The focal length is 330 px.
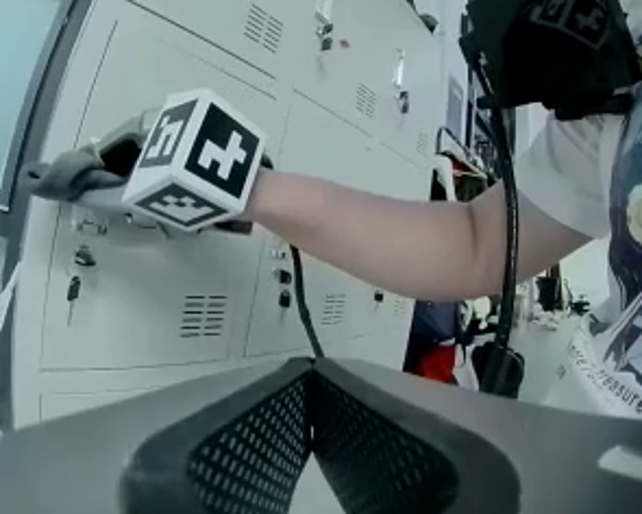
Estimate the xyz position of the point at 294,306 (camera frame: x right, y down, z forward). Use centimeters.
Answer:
(-4.5, 8.5, 56.8)

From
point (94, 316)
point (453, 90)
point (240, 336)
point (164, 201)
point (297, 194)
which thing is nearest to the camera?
point (164, 201)

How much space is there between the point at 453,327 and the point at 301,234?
1.150 meters

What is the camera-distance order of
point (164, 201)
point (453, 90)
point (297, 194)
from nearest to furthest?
point (164, 201), point (297, 194), point (453, 90)

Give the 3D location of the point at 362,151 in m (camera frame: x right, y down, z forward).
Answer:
(0.085, -0.212, 0.636)

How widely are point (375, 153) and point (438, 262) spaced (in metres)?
0.421

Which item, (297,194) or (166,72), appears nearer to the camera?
(297,194)

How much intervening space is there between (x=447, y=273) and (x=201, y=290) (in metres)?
0.313

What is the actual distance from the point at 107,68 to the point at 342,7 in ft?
1.537

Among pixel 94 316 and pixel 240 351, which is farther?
pixel 240 351

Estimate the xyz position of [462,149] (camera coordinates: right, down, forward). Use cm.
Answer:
(71.3, -52.2, 151.1)

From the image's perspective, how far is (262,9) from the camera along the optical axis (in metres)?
0.414

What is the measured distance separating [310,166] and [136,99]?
29.7 cm

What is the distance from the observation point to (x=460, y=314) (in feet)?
4.157

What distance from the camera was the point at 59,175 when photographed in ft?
0.774

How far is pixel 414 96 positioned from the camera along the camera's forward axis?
0.759m

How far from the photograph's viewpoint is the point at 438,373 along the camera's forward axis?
57.90 inches

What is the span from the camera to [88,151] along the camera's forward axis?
263mm

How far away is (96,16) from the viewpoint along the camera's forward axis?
10.39 inches

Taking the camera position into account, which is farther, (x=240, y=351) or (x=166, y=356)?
(x=240, y=351)

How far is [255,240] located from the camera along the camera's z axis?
0.488 m

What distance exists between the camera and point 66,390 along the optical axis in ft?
1.071

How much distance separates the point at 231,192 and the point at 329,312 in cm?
45.3
